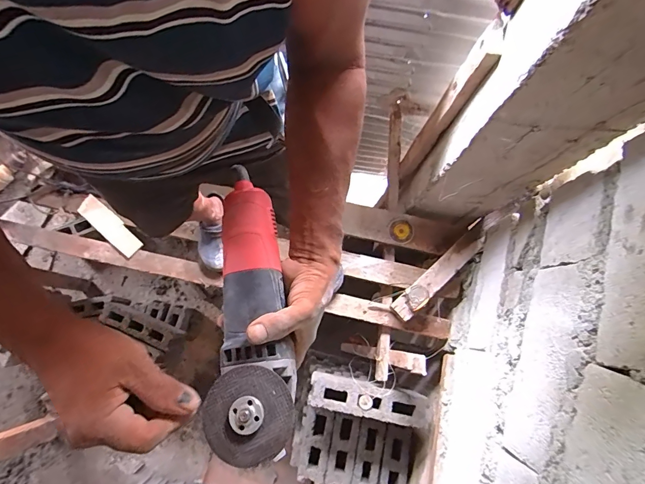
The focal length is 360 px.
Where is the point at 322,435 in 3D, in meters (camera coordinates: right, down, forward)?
(0.000, 0.726, 1.338)

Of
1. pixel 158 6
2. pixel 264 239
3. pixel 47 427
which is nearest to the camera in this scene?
pixel 158 6

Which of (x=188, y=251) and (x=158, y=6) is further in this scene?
(x=188, y=251)

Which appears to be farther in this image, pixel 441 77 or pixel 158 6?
pixel 441 77

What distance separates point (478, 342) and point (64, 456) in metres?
2.462

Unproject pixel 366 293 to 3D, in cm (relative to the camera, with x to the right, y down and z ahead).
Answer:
(15.9, 18.7, 130.0)

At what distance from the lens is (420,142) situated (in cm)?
113.0

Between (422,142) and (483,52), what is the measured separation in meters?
0.385

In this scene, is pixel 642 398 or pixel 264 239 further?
pixel 642 398

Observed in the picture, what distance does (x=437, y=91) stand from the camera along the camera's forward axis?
50.67 inches

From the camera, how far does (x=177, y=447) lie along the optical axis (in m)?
2.089

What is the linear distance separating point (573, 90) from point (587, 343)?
17.21 inches

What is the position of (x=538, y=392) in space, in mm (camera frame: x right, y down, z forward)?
(441, 308, 738)

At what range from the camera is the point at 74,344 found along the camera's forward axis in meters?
0.258

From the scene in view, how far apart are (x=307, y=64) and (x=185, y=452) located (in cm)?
235.5

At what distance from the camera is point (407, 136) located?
163.9 cm

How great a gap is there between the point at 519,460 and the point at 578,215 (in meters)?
0.515

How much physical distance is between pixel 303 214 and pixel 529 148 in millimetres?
623

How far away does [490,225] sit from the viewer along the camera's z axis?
1213 millimetres

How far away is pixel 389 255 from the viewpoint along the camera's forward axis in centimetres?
130.9

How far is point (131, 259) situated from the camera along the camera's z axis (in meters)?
1.237

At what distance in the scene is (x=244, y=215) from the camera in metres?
0.406

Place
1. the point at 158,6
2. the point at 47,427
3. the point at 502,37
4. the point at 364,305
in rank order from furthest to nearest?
the point at 47,427 > the point at 364,305 > the point at 502,37 > the point at 158,6
